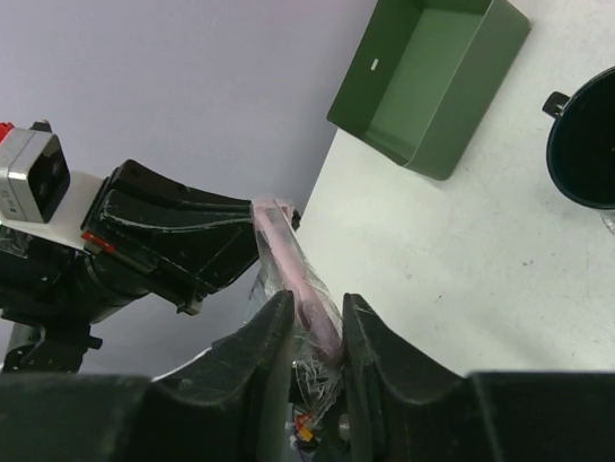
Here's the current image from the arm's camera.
depth to pixel (282, 173) (cm)	76
camera depth of pixel (396, 249) (cm)	52
the green tray located at (430, 68) distance from viewpoint (cm)	54
depth diff pixel (11, 60) - pixel (442, 284) (cm)	13
